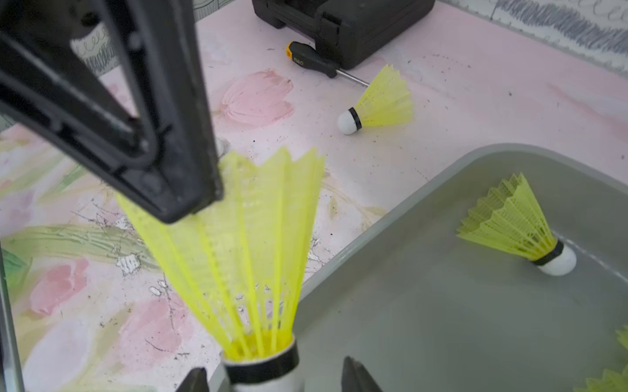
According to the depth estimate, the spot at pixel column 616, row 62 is 43.7 cm from the camera.
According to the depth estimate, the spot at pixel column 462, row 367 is 24.2 cm from the camera.
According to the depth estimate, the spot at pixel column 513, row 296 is 27.0 cm from the camera.
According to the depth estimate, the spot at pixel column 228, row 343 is 8.4 cm from the camera.
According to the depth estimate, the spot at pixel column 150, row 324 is 25.9 cm from the camera.
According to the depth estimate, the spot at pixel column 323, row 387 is 23.2 cm from the camera.
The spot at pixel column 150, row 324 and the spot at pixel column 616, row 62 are 62.2 cm apart.
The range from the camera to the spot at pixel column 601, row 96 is 39.3 cm.
